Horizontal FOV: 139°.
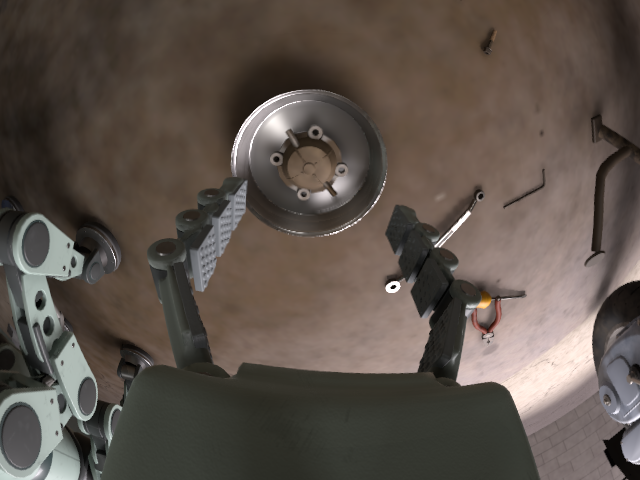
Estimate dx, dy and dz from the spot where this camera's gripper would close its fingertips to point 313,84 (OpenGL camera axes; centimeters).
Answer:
(-0.7, 14.2, -8.4)

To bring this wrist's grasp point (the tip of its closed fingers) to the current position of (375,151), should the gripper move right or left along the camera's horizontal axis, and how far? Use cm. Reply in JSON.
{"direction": "right", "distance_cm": 5.5}

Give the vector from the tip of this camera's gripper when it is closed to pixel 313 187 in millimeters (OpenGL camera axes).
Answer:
(-7, 39, -115)

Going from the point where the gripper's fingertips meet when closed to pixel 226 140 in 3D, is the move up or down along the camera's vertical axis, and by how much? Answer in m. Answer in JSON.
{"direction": "up", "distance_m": 0.095}

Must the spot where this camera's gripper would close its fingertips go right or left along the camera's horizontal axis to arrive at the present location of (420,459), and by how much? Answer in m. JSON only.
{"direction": "right", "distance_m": 0.016}

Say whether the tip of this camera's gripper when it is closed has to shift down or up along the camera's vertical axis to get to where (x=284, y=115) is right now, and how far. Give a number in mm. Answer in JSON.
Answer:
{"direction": "up", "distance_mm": 109}

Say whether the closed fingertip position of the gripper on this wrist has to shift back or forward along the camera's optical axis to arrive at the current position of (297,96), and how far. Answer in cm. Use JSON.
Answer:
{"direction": "forward", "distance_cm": 6.4}

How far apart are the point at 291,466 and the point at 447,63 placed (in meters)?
0.322

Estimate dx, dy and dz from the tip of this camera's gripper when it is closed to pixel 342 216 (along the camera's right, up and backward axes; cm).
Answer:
(2.4, 1.2, -13.7)

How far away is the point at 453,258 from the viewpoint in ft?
0.375

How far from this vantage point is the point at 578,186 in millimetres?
287

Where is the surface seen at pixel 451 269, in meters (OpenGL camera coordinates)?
(0.061, -0.014, -0.111)

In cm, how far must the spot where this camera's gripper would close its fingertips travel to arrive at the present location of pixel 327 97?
13.1

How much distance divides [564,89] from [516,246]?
26.0 centimetres

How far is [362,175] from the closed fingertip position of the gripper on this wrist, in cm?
14.6

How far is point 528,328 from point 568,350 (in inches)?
20.36

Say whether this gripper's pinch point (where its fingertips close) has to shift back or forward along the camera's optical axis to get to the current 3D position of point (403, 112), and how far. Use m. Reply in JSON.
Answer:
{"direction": "forward", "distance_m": 0.100}

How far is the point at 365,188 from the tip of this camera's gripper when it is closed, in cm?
14.2

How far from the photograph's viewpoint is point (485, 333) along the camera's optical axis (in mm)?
453

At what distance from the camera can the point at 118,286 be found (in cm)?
38.0
